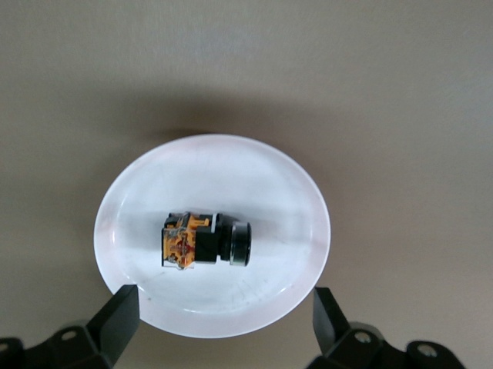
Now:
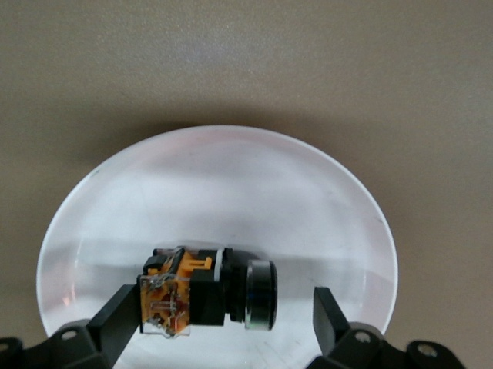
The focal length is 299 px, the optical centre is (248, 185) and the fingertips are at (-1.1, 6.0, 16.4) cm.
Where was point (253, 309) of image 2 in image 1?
[235, 252]
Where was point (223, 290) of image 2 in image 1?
[216, 238]
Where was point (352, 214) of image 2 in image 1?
[302, 193]
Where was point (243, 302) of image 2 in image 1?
[229, 247]
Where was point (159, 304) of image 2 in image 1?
[175, 247]
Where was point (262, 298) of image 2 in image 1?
[241, 246]
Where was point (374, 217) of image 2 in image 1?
[316, 197]
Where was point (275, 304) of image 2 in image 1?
[249, 249]
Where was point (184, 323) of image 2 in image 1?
[190, 260]
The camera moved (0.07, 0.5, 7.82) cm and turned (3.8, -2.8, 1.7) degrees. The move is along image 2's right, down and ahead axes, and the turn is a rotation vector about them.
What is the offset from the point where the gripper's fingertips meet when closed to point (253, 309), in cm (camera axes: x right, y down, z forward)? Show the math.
Same point in image 1: (235, 252)
Lens distortion: small
Corrected for the turn = (235, 252) rotated by (-3.8, 2.8, -1.7) degrees = (252, 273)
Shift in y = 273 − 309 = -36 px
Pixels from centre = 273 − 185 = 88 px
Depth = (focal length × move down − pixels from centre × move ahead) ÷ shift = (299 × 0.5 − 88 × 7.82) ÷ (-36) = (149.5 − 688.16) ÷ (-36) = -538.66 ÷ (-36) = 15.0 cm
Right of the camera = (x − centre x) × depth ÷ focal length = (253 − 248) × 15.0 ÷ 299 = 0.3 cm
Down from the camera = (y − centre y) × depth ÷ focal length = (309 − 185) × 15.0 ÷ 299 = 6.2 cm
From the fingertips = (right, down, depth) − fingertips = (0.3, 6.2, 15.0) − (-1.1, 6.0, 16.4) = (1.4, 0.2, -1.4) cm
Between the fingers? yes
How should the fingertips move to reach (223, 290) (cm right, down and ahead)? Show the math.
Same point in image 1: (216, 238)
Lens distortion: small
Corrected for the turn = (216, 238) rotated by (-3.8, 2.8, -1.7) degrees = (232, 259)
Shift in y = 259 − 290 = -31 px
Pixels from centre = 259 − 185 = 74 px
Depth = (focal length × move down − pixels from centre × move ahead) ÷ shift = (299 × 0.5 − 74 × 7.82) ÷ (-31) = (149.5 − 578.68) ÷ (-31) = -429.18 ÷ (-31) = 13.8 cm
Right of the camera = (x − centre x) × depth ÷ focal length = (223 − 248) × 13.8 ÷ 299 = -1.2 cm
Down from the camera = (y − centre y) × depth ÷ focal length = (290 − 185) × 13.8 ÷ 299 = 4.8 cm
From the fingertips = (right, down, depth) − fingertips = (-1.2, 4.8, 13.8) − (-1.1, 6.0, 16.4) = (-0.1, -1.2, -2.6) cm
Between the fingers? maybe
